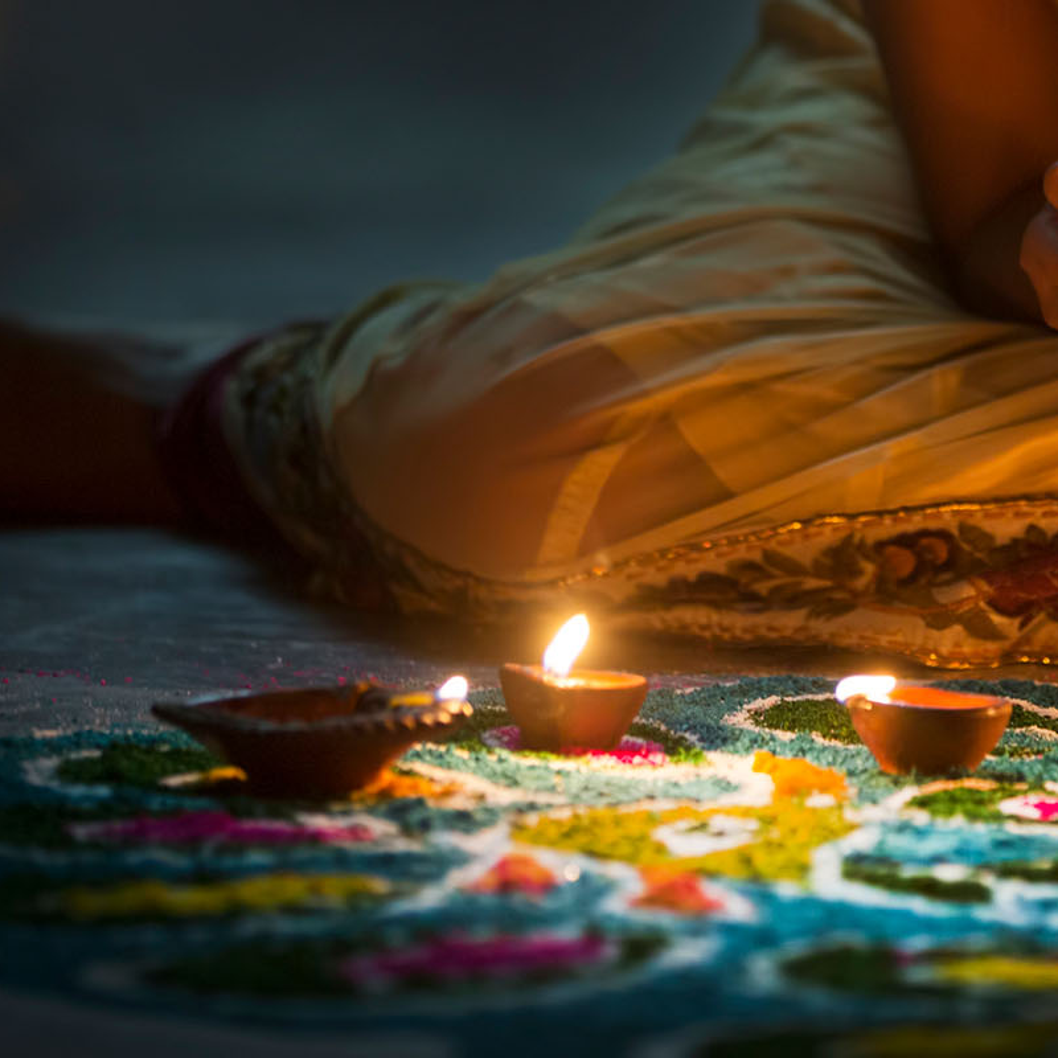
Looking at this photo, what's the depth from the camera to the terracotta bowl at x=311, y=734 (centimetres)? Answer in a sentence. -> From where the picture was taken, the terracotta bowl at x=311, y=734 is about 133 centimetres away.
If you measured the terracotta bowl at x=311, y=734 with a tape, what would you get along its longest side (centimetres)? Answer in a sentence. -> The actual length of the terracotta bowl at x=311, y=734 is close to 12 centimetres.
